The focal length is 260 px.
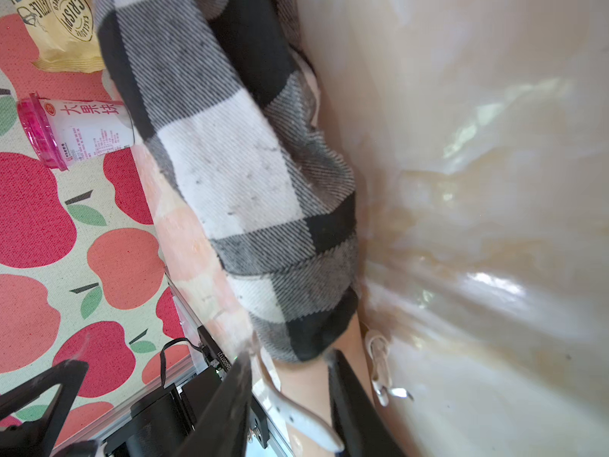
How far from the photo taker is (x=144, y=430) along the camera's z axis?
285 millimetres

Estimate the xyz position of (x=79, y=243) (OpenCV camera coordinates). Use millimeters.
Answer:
(-451, 29, 477)

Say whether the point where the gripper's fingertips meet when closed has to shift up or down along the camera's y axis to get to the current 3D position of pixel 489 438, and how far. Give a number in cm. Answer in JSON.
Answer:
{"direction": "down", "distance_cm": 2.1}

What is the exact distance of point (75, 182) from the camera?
0.45 metres

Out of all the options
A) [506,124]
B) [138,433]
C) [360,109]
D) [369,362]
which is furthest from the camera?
[138,433]

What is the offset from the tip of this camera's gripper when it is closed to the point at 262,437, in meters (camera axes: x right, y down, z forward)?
(-0.048, 0.200, 0.232)

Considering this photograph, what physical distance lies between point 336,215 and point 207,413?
61 millimetres

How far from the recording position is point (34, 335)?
45.8 centimetres

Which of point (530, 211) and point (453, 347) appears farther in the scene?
point (453, 347)

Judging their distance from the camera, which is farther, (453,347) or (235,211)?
(453,347)

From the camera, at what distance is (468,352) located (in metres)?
0.09

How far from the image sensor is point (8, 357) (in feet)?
1.43

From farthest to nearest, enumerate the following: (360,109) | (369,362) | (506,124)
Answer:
(369,362) → (360,109) → (506,124)

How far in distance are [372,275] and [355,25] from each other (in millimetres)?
86

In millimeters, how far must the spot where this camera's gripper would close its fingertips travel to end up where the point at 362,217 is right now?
63

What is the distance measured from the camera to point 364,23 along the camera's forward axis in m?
0.08

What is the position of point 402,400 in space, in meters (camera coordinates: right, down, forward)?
(0.045, 0.075, 0.125)

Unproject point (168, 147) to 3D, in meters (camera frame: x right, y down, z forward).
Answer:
(-0.043, -0.024, 0.077)

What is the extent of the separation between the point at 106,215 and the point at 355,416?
606 mm

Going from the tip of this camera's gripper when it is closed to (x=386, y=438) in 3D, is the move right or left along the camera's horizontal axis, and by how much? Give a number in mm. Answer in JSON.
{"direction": "right", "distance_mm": 26}

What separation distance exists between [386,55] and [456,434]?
135 millimetres

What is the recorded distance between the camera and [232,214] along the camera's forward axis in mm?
73

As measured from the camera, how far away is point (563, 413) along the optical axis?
3.16 inches

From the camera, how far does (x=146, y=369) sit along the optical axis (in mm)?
635

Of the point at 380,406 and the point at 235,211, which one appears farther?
the point at 380,406

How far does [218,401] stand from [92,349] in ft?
2.22

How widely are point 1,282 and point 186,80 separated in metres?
0.61
